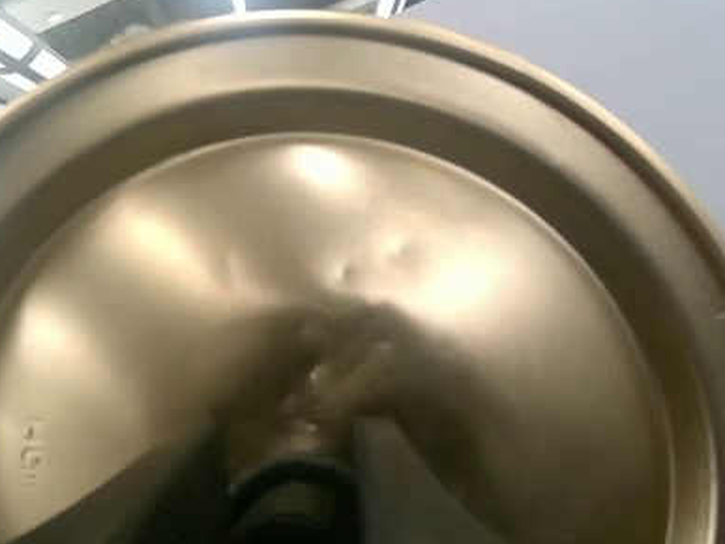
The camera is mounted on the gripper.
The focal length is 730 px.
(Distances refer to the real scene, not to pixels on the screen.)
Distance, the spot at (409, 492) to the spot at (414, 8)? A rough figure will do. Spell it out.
Seventeen inches
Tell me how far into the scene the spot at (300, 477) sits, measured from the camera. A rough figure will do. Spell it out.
Five inches
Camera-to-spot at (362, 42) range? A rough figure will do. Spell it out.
Six inches
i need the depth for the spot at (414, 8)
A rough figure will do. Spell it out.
Nineteen inches
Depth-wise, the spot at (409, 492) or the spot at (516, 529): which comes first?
The spot at (409, 492)
